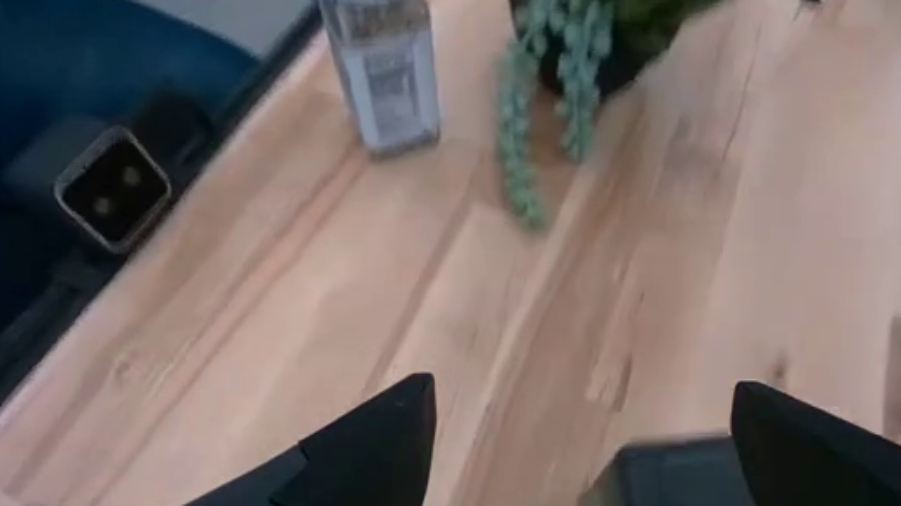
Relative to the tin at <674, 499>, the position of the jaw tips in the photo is higher.
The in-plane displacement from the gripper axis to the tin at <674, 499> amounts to 2.9 cm to the right and 5.1 cm down.
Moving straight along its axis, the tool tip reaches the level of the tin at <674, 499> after 3.3 cm.
